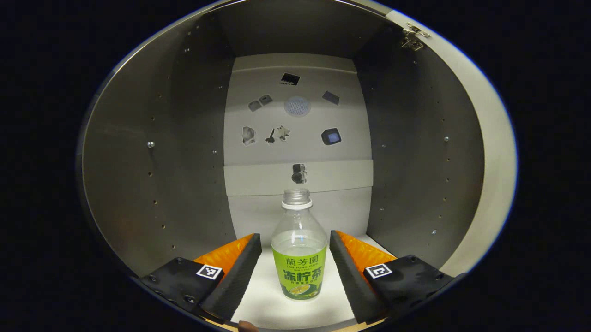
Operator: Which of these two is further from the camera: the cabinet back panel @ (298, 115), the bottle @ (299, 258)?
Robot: The cabinet back panel.
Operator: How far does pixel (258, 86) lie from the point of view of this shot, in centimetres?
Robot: 32.2 cm.
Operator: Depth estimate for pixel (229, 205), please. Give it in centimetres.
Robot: 32.2 cm.
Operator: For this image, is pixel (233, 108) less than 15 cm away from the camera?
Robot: No.
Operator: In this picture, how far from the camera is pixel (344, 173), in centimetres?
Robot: 34.0 cm.
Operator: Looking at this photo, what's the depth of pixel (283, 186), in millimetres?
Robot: 330 mm.
